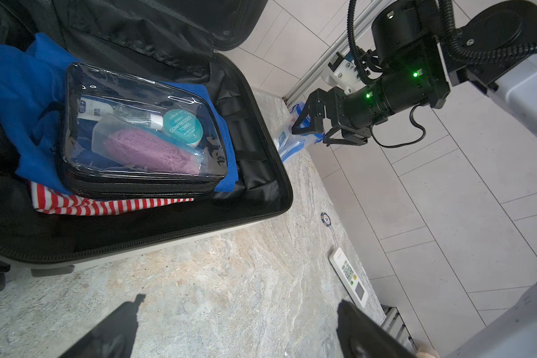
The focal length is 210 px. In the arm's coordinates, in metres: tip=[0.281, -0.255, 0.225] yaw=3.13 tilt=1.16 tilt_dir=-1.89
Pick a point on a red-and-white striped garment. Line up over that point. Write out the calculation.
Red-and-white striped garment: at (92, 207)
Where the gripper would land: (128, 333)
Error right in the image ≈ -0.075 m
Error up in the image ≈ 0.104 m
Image right, in the arm's axes = (cos(yaw), sin(yaw)) = (cos(3.13), sin(3.13)) = (-1.000, 0.012)
Image up, in the arm's axes = (-sin(yaw), cos(yaw)) = (-0.012, -1.000)
Move = error right × image right + error up × image up = -0.075 × (-1.000, 0.012) + 0.104 × (-0.012, -1.000) = (0.074, -0.105) m
New position = tip + move = (0.281, -0.255) + (0.074, -0.105) = (0.355, -0.360) m
Distance to move = √(0.074² + (-0.105)²) = 0.128 m
Lined up already (within 0.02 m)? 0.128 ≥ 0.02, so no
